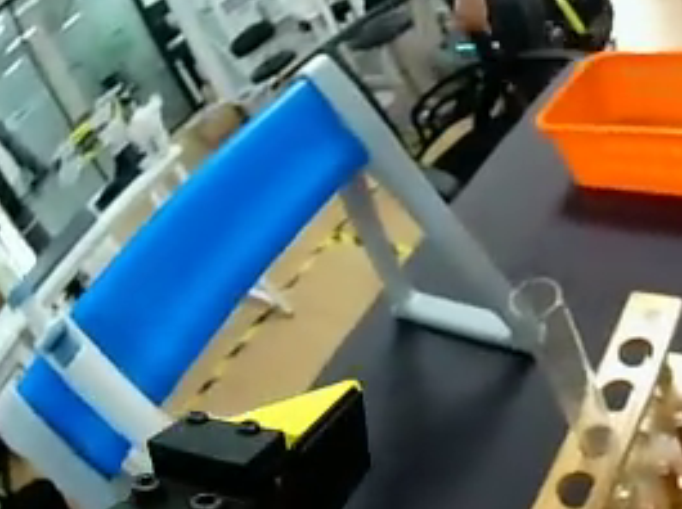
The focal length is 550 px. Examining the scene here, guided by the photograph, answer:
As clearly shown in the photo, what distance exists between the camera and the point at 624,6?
2.560 m

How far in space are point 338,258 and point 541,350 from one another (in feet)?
6.528

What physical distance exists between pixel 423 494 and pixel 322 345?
147.5 centimetres

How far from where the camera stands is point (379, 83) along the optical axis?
3323 millimetres

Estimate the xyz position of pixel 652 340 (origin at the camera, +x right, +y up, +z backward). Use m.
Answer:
(0.175, -0.055, -0.277)

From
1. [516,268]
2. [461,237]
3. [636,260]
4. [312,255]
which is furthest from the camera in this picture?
[312,255]

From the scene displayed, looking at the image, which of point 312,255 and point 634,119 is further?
point 312,255

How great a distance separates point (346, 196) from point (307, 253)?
1.933 meters

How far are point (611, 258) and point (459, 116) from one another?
1115 mm

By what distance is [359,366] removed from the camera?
0.530m

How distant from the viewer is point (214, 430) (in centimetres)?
8.7

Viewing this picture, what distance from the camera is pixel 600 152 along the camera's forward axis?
18.40 inches

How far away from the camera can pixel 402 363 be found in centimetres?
50.0

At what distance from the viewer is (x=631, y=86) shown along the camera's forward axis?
0.525 meters

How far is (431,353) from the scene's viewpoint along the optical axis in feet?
1.605

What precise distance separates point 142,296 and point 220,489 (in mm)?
232

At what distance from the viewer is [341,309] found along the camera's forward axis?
1.946 m

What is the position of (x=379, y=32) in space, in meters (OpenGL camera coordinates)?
(0.132, 1.010, -2.382)

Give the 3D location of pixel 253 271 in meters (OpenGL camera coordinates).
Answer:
(-0.052, -0.010, -0.321)

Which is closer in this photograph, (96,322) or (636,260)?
(96,322)

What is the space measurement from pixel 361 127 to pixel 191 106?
19.133 feet

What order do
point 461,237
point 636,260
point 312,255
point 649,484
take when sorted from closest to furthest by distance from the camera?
point 649,484, point 461,237, point 636,260, point 312,255

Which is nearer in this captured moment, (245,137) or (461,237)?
(245,137)
